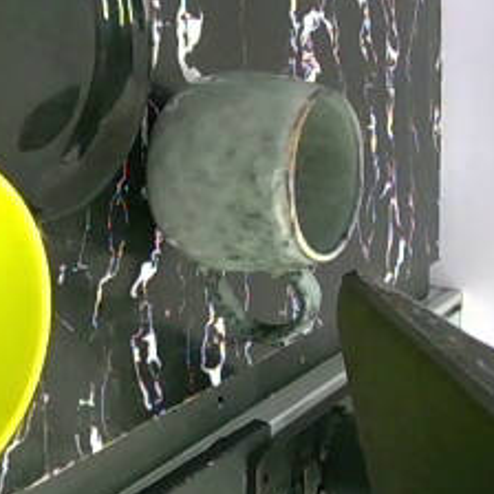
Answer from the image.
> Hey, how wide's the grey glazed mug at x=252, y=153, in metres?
0.103 metres
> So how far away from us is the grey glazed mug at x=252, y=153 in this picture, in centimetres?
37.0 centimetres
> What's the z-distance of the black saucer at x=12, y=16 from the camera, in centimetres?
34.7 centimetres
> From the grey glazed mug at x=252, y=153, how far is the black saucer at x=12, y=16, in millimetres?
116 millimetres
